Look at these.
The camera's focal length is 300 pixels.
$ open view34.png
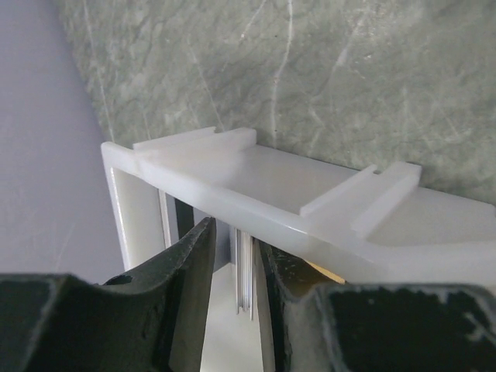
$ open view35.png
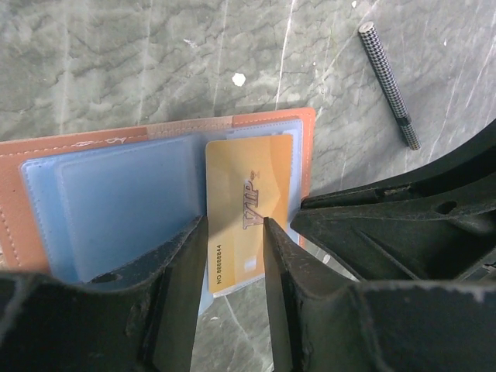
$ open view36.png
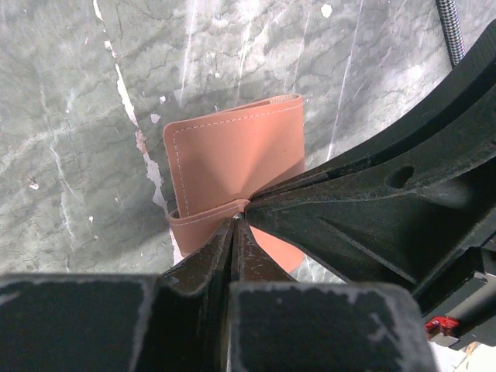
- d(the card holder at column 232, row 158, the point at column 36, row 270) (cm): 9.6
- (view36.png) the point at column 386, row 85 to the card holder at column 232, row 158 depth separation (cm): 7.3
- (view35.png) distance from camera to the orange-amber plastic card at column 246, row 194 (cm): 16.4
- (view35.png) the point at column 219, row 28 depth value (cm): 14.0
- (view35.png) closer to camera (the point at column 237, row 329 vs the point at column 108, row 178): point at column 108, row 178
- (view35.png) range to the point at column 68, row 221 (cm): 12.2
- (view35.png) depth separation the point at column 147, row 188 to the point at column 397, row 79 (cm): 9.8
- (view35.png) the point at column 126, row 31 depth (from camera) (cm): 11.8
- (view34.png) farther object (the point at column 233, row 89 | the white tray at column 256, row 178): point at column 233, row 89
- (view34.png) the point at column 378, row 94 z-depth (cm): 13.0
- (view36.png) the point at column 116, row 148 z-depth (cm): 12.8
